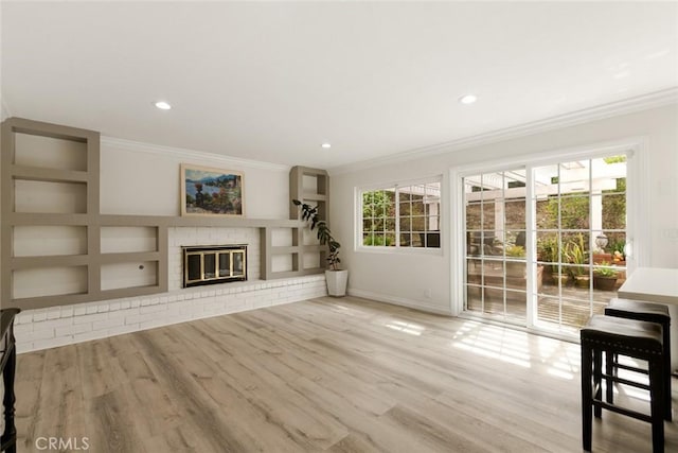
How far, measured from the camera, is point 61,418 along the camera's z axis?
2.01m

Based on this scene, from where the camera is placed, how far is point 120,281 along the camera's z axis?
13.3 ft

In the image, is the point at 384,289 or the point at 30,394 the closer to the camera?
the point at 30,394

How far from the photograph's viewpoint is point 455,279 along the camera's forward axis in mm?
4227

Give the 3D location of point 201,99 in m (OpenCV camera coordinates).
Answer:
(-1.24, -1.15, 2.83)

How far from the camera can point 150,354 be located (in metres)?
3.04

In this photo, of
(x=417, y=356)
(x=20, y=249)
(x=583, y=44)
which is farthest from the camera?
(x=20, y=249)

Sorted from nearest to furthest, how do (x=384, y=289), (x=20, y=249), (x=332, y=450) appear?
(x=332, y=450), (x=20, y=249), (x=384, y=289)

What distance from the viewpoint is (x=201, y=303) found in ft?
14.2

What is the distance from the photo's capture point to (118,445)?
5.78 feet

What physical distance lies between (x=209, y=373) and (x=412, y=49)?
292cm

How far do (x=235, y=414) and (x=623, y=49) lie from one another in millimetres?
3502

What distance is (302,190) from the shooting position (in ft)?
19.2

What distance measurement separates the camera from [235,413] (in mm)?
2061

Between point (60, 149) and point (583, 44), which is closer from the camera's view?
point (583, 44)

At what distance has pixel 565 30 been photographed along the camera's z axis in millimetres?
1877

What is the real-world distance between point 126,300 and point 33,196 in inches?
60.7

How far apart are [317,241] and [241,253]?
1.58m

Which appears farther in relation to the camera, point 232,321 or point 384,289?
point 384,289

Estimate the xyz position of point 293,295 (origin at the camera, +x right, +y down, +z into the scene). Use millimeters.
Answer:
(-762, 1166, 5301)

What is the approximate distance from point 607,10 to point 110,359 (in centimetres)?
453

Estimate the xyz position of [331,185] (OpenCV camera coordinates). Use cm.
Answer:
(-16, -82, 619)

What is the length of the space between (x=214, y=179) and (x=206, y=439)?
152 inches
